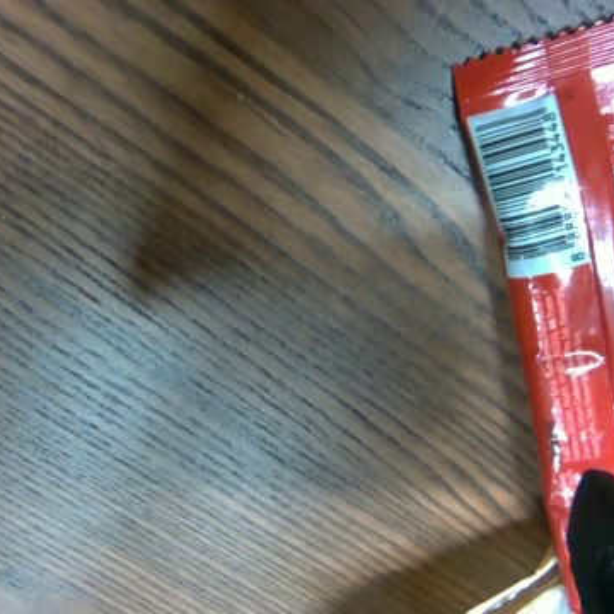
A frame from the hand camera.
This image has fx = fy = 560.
How far off is the white barcode near [521, 142] from whoever took this picture?
The estimated depth of the white barcode near [521, 142] from the camera is 4.1 inches.

how much distance between gripper fingers and the red stick packet near [558, 96]
The gap from the gripper tips to the red stick packet near [558, 96] is around 3.6 inches.

How much higher or lower than the tool line is the white barcode near [521, 142], as seen by the wrist camera?
To line the gripper up with the white barcode near [521, 142] in its own frame, it must move 2.2 inches up.

Tell me whether the white barcode near [521, 142] is left or right of the end effector.
Relative to the gripper, the white barcode near [521, 142] is on the right.

